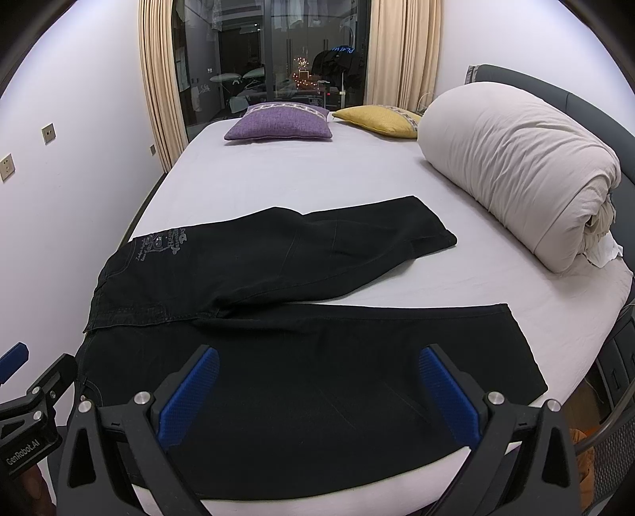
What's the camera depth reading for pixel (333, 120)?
109.4 cm.
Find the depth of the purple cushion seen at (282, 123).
80.4 cm.
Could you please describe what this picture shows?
The picture shows a bedroom in which black trousers are spread out on a white-sheeted bed with two cushions and a rolled-up quilt, while black robotic grippers with blue pads are visible in the foreground.
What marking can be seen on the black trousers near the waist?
There is a light-coloured, embroidered-looking design on the black fabric.
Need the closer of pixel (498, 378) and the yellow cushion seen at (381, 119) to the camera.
Pixel (498, 378).
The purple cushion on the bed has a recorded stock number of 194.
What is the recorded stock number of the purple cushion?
Stock number 194
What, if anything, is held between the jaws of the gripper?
The gripper does not appear to be holding anything.
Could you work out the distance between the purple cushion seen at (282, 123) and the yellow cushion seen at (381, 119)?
44.9 cm.
